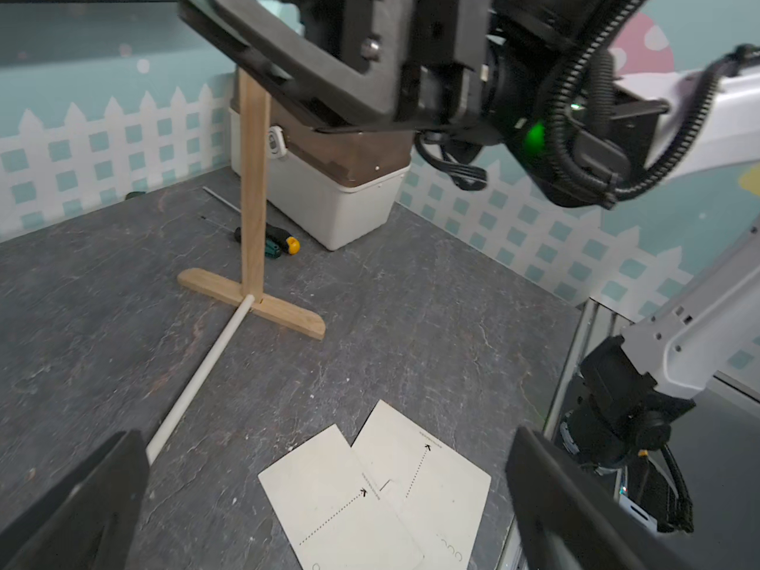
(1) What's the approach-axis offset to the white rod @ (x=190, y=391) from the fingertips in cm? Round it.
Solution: ~25 cm
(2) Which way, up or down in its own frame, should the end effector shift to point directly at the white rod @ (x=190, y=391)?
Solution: down
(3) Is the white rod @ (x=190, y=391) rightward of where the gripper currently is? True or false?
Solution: false
